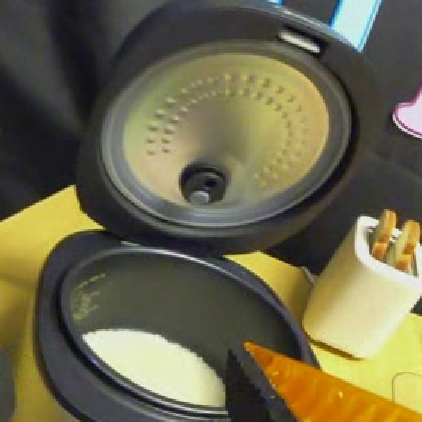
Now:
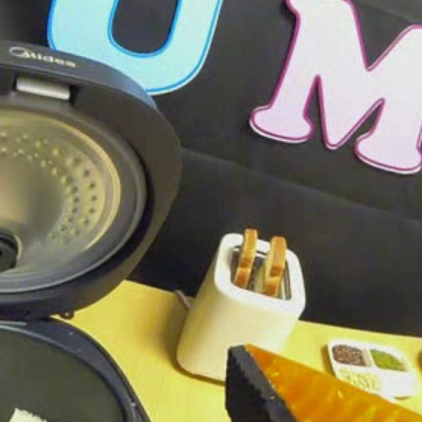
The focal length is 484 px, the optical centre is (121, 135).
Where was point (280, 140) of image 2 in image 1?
[417, 136]
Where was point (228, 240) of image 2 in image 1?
[363, 221]
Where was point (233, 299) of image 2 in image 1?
[371, 270]
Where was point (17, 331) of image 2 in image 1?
[202, 264]
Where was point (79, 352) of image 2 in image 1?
[255, 288]
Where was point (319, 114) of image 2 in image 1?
out of view
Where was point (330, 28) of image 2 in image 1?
out of view
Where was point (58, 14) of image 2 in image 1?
out of view
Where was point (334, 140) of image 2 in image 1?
out of view
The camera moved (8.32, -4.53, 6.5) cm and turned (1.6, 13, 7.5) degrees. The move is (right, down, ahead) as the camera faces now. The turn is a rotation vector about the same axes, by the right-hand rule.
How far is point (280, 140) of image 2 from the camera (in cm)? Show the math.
Same point in image 1: (417, 136)
Lens distortion: too large to triangulate
Depth ≈ 82.4 cm
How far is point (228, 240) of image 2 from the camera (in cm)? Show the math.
Same point in image 1: (363, 221)
Lens distortion: too large to triangulate
Depth ≈ 69.5 cm
